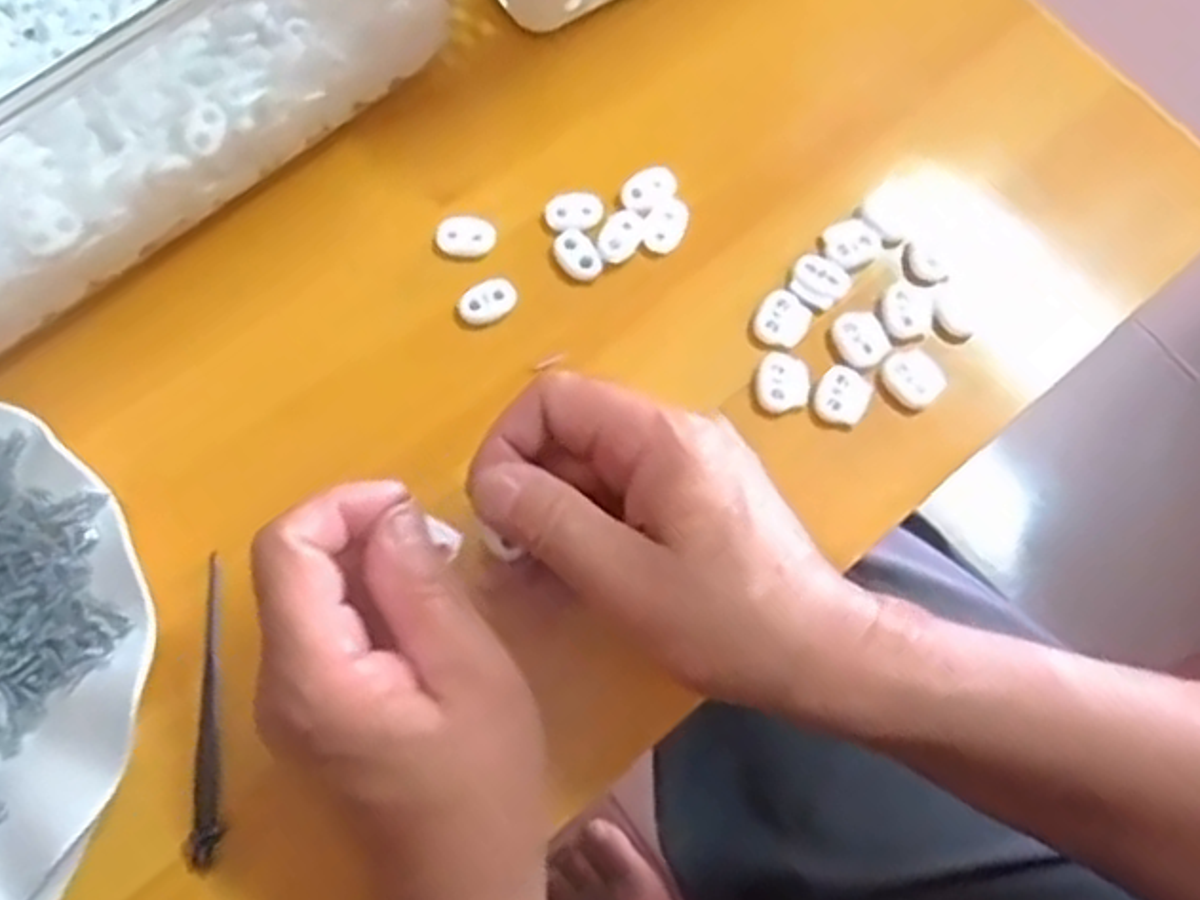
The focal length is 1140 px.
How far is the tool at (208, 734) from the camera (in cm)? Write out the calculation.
Edge pixels: (217, 558), (196, 872)
Real size across the view ≈ 11.0 cm
Size in pixels = √((217 - 196)² + (872 - 558)²) = 315 px
Depth = focal length × real size / size in pixels = 1140 × 11.0 / 315 = 39.8 cm
